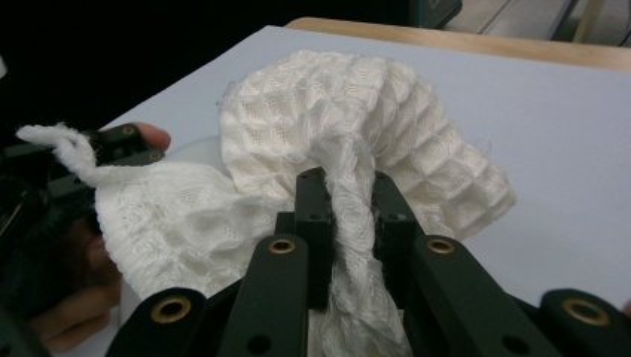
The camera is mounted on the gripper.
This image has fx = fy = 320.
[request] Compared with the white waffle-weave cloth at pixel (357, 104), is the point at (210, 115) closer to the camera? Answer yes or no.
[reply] No.
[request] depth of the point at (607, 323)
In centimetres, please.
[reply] 5.2 centimetres.
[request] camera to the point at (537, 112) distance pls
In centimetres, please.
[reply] 28.5 centimetres.
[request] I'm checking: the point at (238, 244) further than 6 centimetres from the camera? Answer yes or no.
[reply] Yes.
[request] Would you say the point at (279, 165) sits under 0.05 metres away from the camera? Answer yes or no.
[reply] No.
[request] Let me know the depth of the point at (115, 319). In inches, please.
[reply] 9.1 inches.
